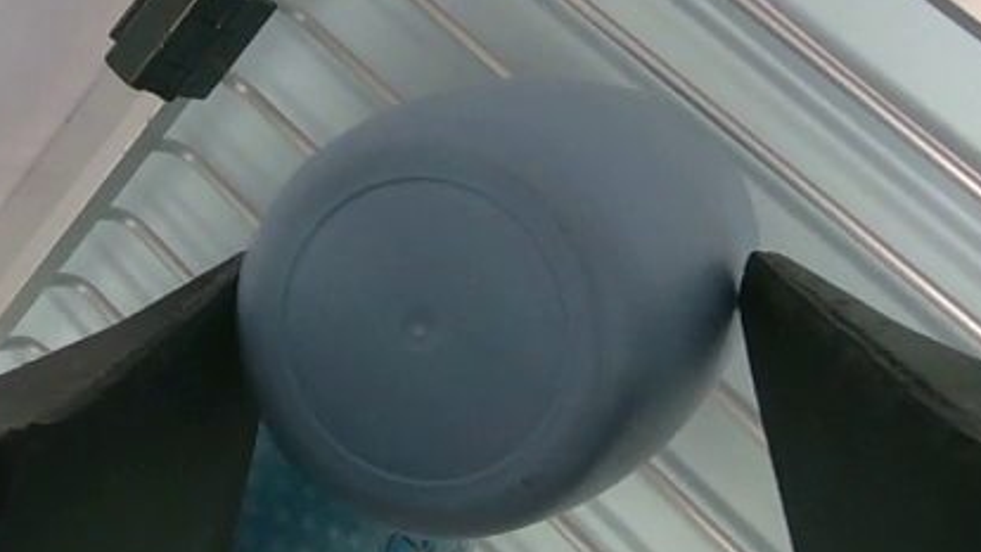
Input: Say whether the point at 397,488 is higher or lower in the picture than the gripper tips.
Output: Lower.
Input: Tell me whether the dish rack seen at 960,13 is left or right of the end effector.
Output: Right.
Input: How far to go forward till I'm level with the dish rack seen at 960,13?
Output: Roughly 34 mm.
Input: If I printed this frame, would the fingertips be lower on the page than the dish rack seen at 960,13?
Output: Yes.
